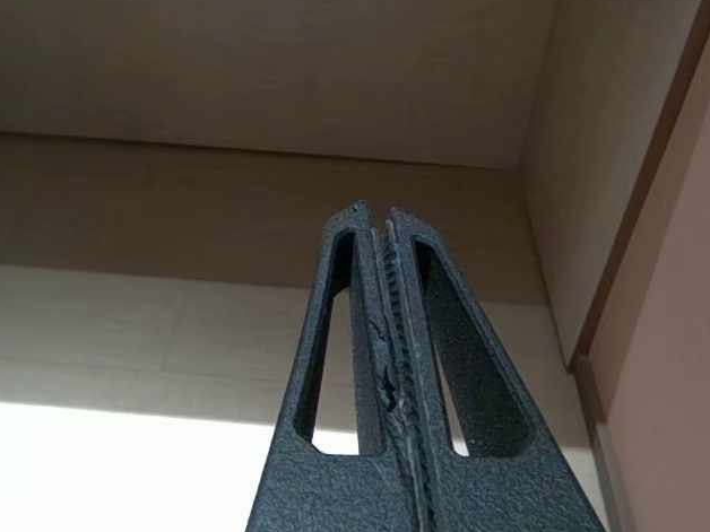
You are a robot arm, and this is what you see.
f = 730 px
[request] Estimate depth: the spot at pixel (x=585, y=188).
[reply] The spot at pixel (x=585, y=188) sits about 100.5 cm away.
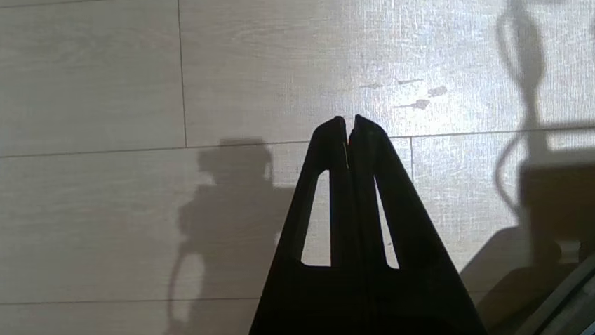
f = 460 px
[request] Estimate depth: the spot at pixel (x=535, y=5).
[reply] The spot at pixel (x=535, y=5) sits about 53.8 cm away.
